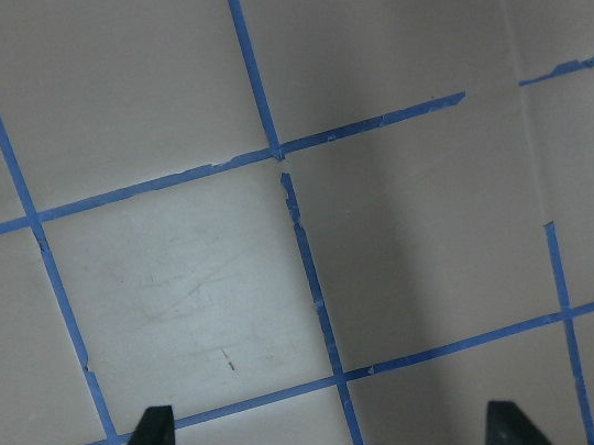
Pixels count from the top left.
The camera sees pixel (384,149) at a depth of 49.0 centimetres.
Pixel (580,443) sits 54.6 centimetres from the camera.
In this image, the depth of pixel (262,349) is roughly 51.2 centimetres.
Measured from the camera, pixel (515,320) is 52.2 centimetres away.
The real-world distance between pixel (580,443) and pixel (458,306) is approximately 20.9 centimetres.
